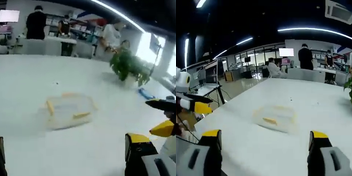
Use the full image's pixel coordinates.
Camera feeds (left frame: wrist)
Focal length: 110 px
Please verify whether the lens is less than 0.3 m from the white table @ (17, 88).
no
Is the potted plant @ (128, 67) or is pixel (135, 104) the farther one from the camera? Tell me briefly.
Probably the potted plant @ (128, 67).
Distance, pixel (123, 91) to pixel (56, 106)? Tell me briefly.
About 0.553 m.
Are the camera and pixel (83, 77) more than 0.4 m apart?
yes
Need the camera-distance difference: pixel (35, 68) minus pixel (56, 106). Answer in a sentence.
It's 0.264 m deeper.
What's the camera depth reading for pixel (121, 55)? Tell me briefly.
Somewhere near 0.792 m.
